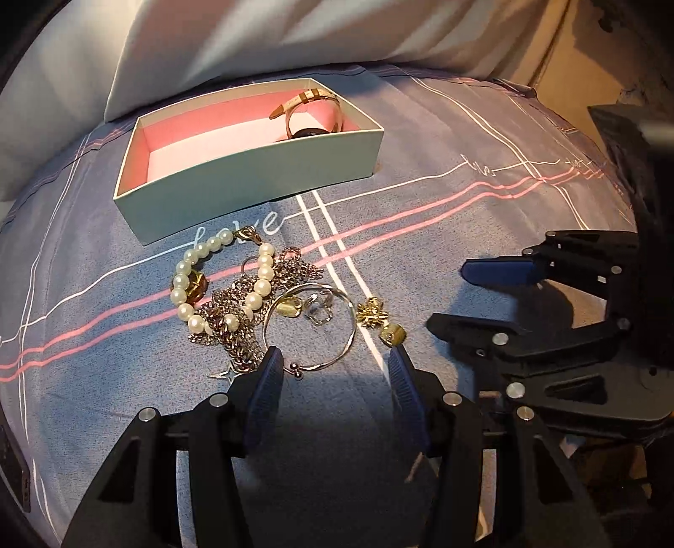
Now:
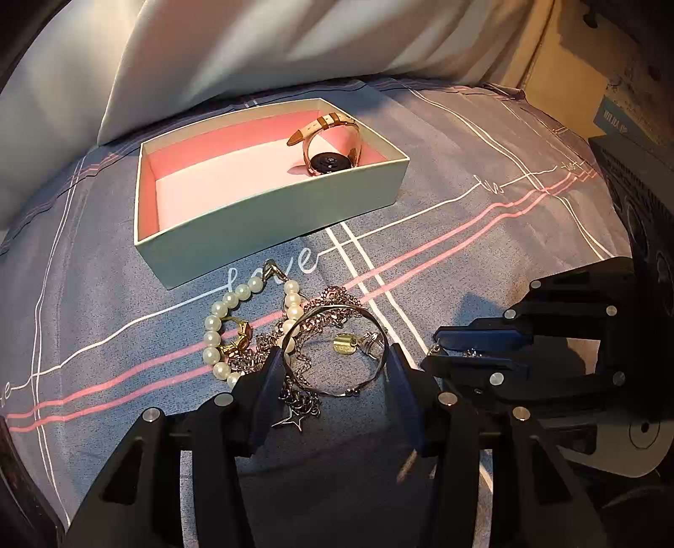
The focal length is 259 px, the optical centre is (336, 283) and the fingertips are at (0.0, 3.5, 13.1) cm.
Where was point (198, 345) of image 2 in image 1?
[159, 293]
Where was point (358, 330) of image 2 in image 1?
[307, 293]
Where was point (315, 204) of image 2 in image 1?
[284, 169]
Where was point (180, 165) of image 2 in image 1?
[174, 138]
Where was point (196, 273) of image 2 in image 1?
[169, 231]
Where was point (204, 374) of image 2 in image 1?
[160, 321]
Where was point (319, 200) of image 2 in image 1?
[288, 165]
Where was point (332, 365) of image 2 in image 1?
[278, 323]
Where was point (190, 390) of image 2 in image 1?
[144, 334]
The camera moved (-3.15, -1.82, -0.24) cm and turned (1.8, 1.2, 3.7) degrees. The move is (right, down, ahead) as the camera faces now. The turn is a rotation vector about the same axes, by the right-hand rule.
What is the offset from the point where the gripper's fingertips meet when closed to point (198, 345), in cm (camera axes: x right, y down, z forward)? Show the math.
In image 1: (159, 293)
Lens distortion: too large to triangulate
Depth by eye ≈ 13.4 cm
Right of the camera ≈ -8.1 cm
Down from the camera ≈ 3.6 cm
From the fingertips = (right, down, depth) - fingertips = (-8.1, 3.6, 13.4) - (0.0, 3.5, 13.1) = (-8.1, 0.1, 0.3) cm
Between the fingers? no
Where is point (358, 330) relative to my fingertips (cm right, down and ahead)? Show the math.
In image 1: (307, 293)
Lens distortion: small
Without the rotation = (307, 293) rotated by (-1.8, -1.2, -3.7) degrees = (302, 303)
Disparity in x = 302 - 358 = -56 px
Pixels from centre = 302 - 336 = -34 px
Depth = (focal length * move right - pixels from centre * move ahead) / disparity = (259 * (-3.15) - (-34) * (-0.24)) / (-56) = (-815.85 - 8.16) / (-56) = -824.01 / (-56) = 14.7 cm
Right of the camera = (x - centre x) * depth / focal length = (358 - 336) * 14.7 / 259 = 1.2 cm
Down from the camera = (y - centre y) * depth / focal length = (330 - 283) * 14.7 / 259 = 2.7 cm
From the fingertips = (right, down, depth) - fingertips = (1.2, 2.7, 14.7) - (0.0, 3.5, 13.1) = (1.2, -0.8, 1.6) cm
Between the fingers? no
